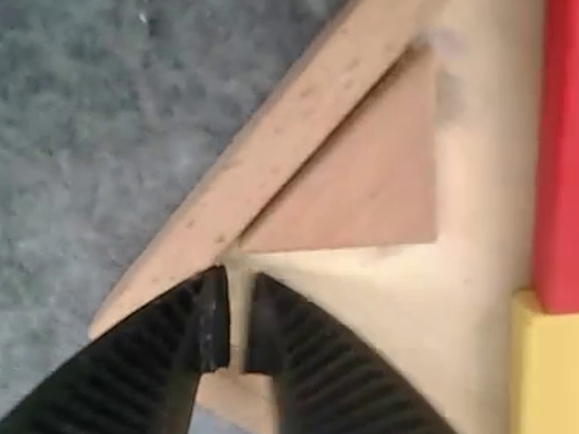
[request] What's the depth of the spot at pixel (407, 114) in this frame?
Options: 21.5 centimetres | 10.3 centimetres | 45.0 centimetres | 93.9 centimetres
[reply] 10.3 centimetres
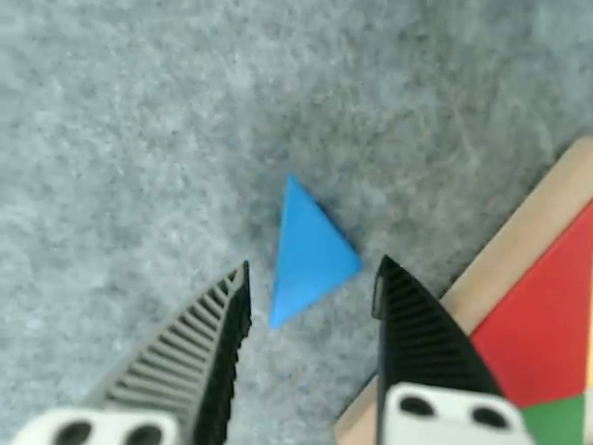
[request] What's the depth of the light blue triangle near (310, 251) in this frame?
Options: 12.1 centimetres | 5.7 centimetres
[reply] 12.1 centimetres
